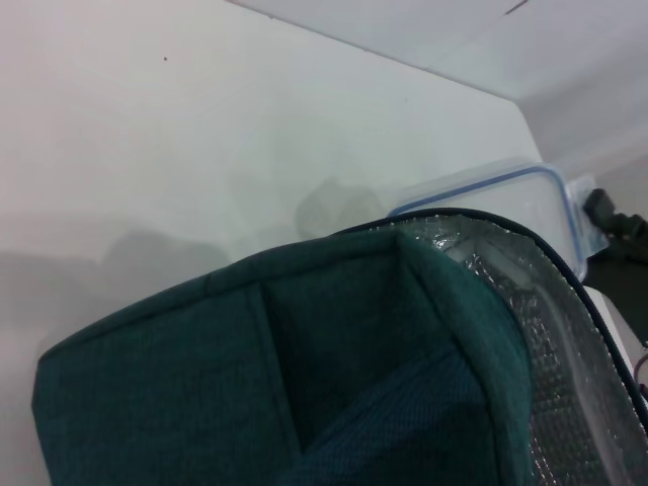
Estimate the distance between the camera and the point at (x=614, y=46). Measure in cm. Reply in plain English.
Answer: From where the picture was taken, the point at (x=614, y=46) is about 77.7 cm away.
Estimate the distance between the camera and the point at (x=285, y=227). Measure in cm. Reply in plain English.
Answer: From where the picture was taken, the point at (x=285, y=227) is about 43.6 cm away.
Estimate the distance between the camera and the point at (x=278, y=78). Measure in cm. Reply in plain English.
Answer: From where the picture was taken, the point at (x=278, y=78) is about 49.5 cm away.
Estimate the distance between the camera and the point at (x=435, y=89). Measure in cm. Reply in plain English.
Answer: From where the picture was taken, the point at (x=435, y=89) is about 70.0 cm away.
